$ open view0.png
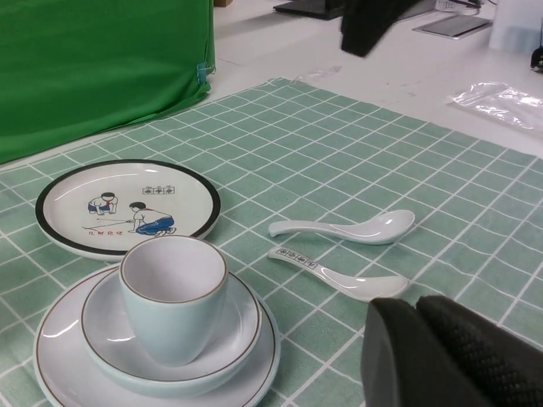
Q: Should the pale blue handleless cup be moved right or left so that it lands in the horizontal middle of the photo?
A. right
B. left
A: A
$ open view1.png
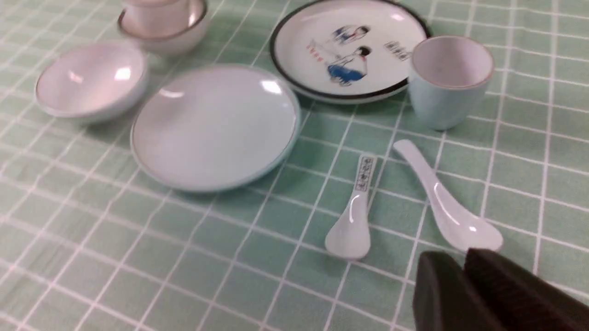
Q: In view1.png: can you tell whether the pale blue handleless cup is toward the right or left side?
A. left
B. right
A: B
